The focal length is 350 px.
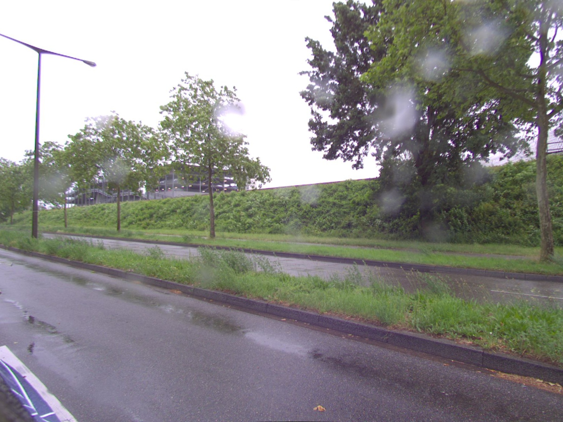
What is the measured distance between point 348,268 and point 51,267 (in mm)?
9369

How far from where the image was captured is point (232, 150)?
25.4m

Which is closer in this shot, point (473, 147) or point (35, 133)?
point (473, 147)

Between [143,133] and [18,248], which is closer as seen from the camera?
[18,248]

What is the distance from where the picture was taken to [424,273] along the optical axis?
10.4 meters

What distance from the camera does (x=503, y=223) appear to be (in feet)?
72.2

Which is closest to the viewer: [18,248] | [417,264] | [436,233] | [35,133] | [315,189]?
[417,264]

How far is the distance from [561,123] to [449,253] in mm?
6499

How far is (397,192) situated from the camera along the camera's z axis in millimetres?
23740

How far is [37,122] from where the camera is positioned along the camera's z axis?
18.5 meters

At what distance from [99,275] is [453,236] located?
2039 centimetres

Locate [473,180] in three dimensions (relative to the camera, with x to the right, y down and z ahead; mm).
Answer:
(10678, -1662, 19084)

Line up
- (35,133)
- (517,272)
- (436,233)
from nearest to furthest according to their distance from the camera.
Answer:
(517,272)
(35,133)
(436,233)

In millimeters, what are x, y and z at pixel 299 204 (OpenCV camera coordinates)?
(2003, -672, 37970)

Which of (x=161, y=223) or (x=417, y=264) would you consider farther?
(x=161, y=223)

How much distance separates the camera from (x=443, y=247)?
1855cm

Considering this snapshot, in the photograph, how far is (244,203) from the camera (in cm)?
4392

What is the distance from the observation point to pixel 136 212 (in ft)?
205

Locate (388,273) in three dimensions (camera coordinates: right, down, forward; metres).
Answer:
(3.34, 1.87, 10.75)

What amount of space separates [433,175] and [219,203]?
33.4 m

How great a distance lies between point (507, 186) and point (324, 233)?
1464cm

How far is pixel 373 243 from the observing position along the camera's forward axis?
21.3m

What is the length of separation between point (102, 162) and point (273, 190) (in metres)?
22.7
